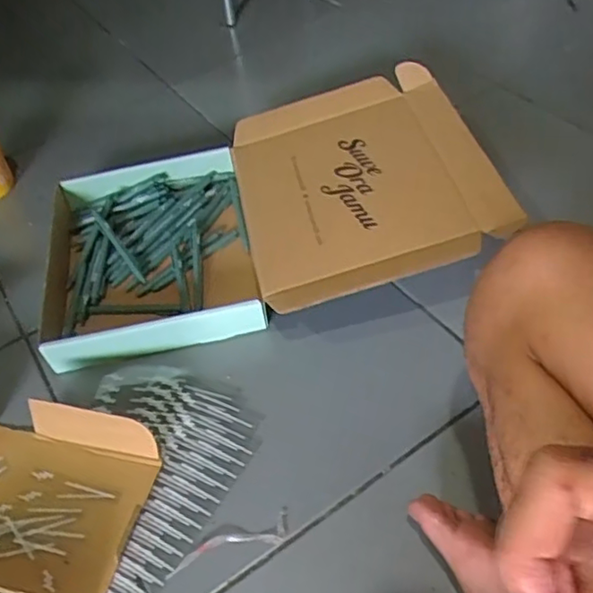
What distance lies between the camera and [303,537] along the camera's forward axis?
1.831 ft

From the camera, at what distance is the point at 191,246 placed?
0.802 meters

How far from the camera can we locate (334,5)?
121.4cm

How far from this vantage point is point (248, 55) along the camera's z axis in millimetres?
1296

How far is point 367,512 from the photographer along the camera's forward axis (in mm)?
566

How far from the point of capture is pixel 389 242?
689mm

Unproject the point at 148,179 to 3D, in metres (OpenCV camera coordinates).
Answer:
(-0.209, -0.165, 0.869)

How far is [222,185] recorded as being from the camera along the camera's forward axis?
88.2 centimetres

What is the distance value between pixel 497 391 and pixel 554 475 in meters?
0.252

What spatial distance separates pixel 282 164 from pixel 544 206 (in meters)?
0.412

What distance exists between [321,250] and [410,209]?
0.373 feet

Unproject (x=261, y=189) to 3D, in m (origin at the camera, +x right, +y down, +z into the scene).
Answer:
(-0.046, -0.138, 0.794)

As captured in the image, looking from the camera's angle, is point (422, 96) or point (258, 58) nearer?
point (422, 96)

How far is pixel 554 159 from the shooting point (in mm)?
881

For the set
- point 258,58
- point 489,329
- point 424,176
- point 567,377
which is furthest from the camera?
point 258,58

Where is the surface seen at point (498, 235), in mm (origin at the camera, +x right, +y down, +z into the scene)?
(215, -65, 654)

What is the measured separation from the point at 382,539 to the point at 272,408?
176 millimetres

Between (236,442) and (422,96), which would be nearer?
(236,442)

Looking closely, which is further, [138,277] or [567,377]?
[138,277]

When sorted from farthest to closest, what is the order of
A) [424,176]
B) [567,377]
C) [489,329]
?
[424,176] → [489,329] → [567,377]

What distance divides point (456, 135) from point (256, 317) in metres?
0.337

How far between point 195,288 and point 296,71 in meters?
0.683

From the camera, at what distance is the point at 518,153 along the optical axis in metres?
0.918
